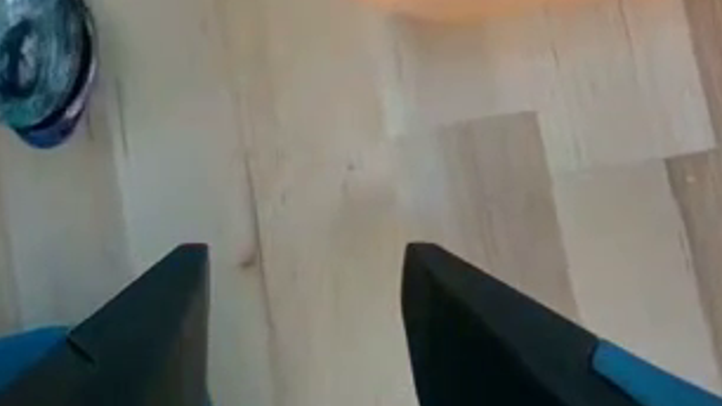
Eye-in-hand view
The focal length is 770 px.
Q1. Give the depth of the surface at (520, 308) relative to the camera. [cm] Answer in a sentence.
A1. The depth is 8.9 centimetres.

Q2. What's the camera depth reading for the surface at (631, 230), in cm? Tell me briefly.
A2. 22.7 centimetres from the camera.

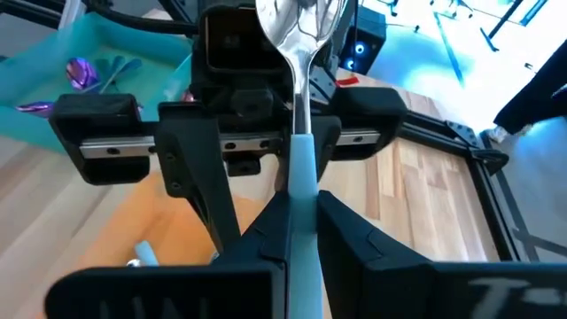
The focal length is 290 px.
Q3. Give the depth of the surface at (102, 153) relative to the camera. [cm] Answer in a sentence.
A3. The depth is 14.9 centimetres.

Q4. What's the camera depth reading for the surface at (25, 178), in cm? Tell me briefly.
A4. 33.3 centimetres from the camera.

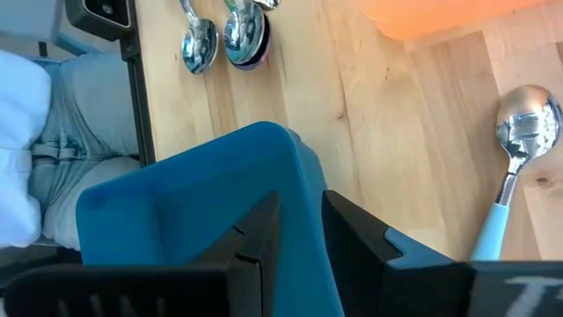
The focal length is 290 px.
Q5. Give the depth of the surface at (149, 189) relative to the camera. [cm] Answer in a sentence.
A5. The depth is 25.6 centimetres.

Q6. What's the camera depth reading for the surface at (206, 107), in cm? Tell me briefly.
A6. 25.3 centimetres from the camera.

